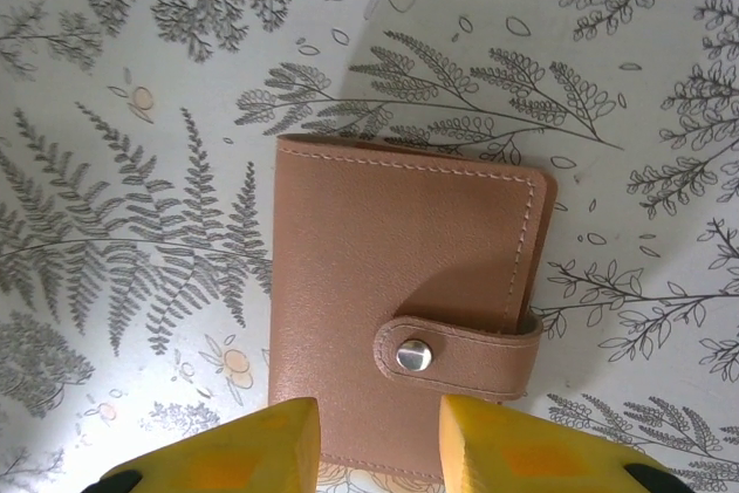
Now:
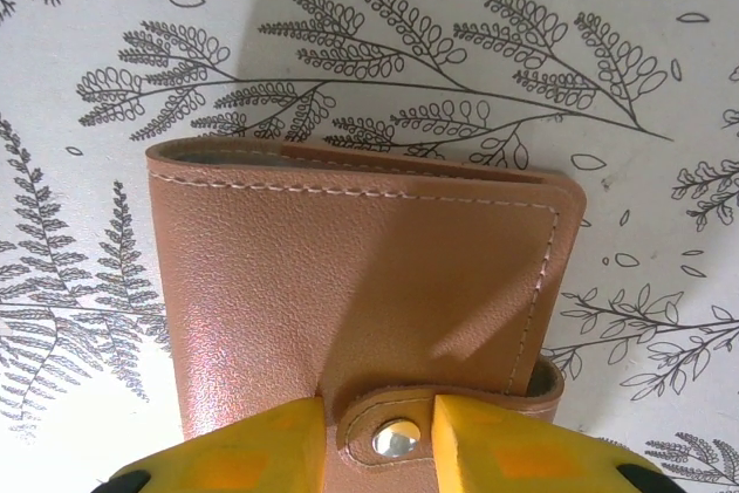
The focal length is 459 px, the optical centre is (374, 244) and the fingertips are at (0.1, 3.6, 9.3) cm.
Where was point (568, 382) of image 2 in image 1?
[556, 339]
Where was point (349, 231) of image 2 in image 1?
[394, 191]
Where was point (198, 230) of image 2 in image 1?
[301, 184]
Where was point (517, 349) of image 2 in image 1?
[508, 288]
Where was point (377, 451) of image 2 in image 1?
[400, 363]
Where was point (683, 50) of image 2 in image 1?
[625, 88]
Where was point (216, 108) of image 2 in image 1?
[318, 116]
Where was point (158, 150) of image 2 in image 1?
[281, 138]
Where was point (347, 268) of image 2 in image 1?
[391, 217]
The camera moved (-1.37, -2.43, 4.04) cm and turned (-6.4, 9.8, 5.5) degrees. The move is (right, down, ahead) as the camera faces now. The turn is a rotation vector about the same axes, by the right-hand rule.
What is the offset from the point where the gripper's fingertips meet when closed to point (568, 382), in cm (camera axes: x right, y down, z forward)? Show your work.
Same point in image 1: (556, 339)
Lens distortion: small
With the camera's turn undone = (556, 339) rotated by (6.4, -9.8, -5.5) degrees = (473, 270)
Shift in y = 270 − 382 = -112 px
Pixels from centre = 270 − 244 = 26 px
Depth = (focal length × move down − pixels from centre × move ahead) ÷ shift = (459 × (-2.43) − 26 × 4.04) ÷ (-112) = (-1115.37 − 105.04) ÷ (-112) = -1220.41 ÷ (-112) = 10.9 cm
Right of the camera = (x − centre x) × depth ÷ focal length = (568 − 374) × 10.9 ÷ 459 = 4.6 cm
Down from the camera = (y − centre y) × depth ÷ focal length = (382 − 244) × 10.9 ÷ 459 = 3.3 cm
From the fingertips = (right, down, depth) − fingertips = (4.6, 3.3, 10.9) − (0.1, 3.6, 9.3) = (4.5, -0.3, 1.6) cm
Between the fingers? no
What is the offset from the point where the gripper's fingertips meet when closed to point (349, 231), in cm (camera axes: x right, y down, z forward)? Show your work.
Same point in image 1: (394, 191)
Lens distortion: small
With the camera's turn undone = (394, 191) rotated by (6.4, -9.8, -5.5) degrees = (307, 140)
Shift in y = 140 − 231 = -91 px
Pixels from centre = 140 − 244 = -104 px
Depth = (focal length × move down − pixels from centre × move ahead) ÷ shift = (459 × (-2.43) − (-104) × 4.04) ÷ (-91) = (-1115.37 − (-420.16)) ÷ (-91) = -695.21 ÷ (-91) = 7.6 cm
Right of the camera = (x − centre x) × depth ÷ focal length = (349 − 374) × 7.6 ÷ 459 = -0.4 cm
Down from the camera = (y − centre y) × depth ÷ focal length = (231 − 244) × 7.6 ÷ 459 = -0.2 cm
From the fingertips = (right, down, depth) − fingertips = (-0.4, -0.2, 7.6) − (0.1, 3.6, 9.3) = (-0.5, -3.8, -1.7) cm
Between the fingers? no
